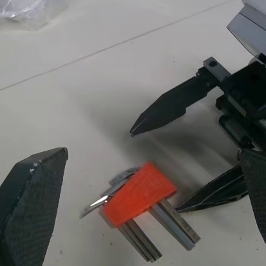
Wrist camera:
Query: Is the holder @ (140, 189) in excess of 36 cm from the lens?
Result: no
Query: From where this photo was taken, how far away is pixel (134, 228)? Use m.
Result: 0.168 m
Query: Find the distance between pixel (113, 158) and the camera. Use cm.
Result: 21.1 cm
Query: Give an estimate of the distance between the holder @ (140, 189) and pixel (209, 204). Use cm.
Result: 4.9 cm
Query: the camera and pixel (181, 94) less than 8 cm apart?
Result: no
